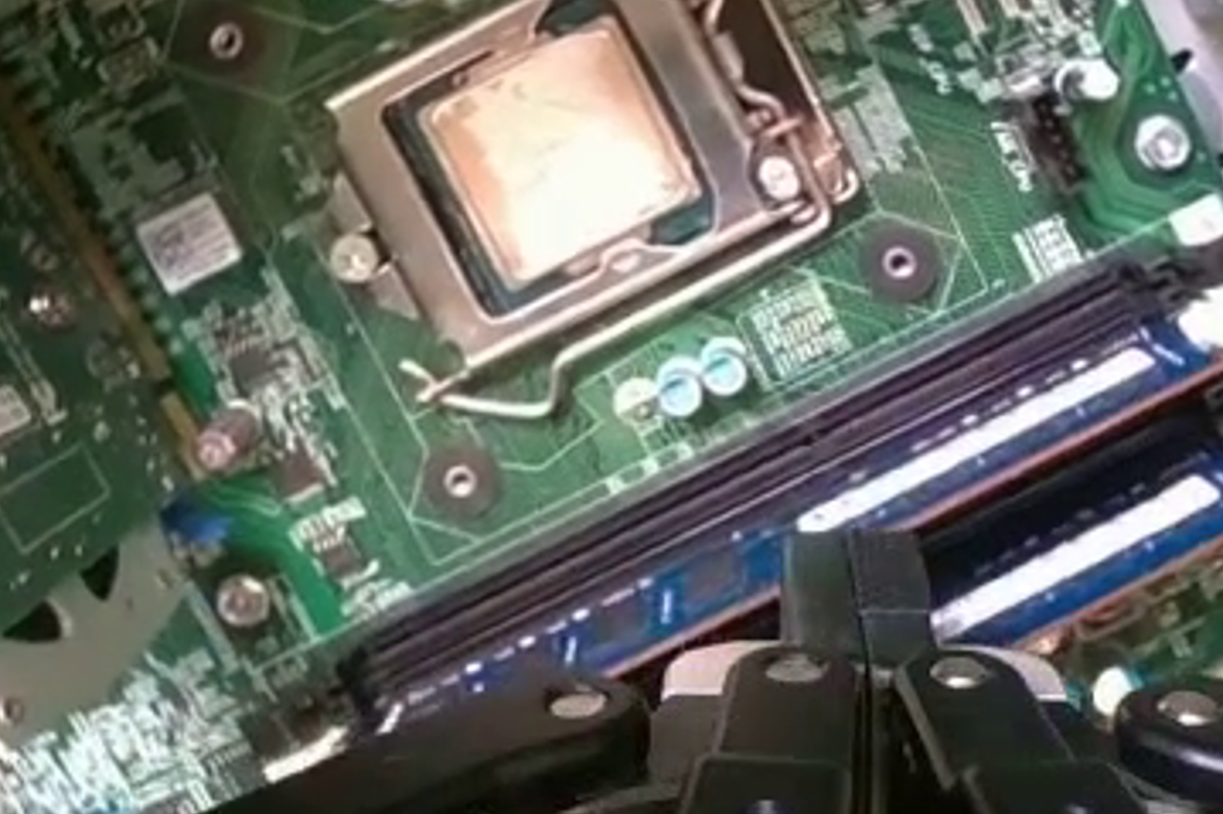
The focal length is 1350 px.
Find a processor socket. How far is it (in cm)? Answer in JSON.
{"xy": [614, 141], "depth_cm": 19.8}
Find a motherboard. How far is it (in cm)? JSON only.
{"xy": [471, 100], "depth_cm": 19.7}
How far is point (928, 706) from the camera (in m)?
0.117
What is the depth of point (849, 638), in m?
0.141
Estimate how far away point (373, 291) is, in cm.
20.3
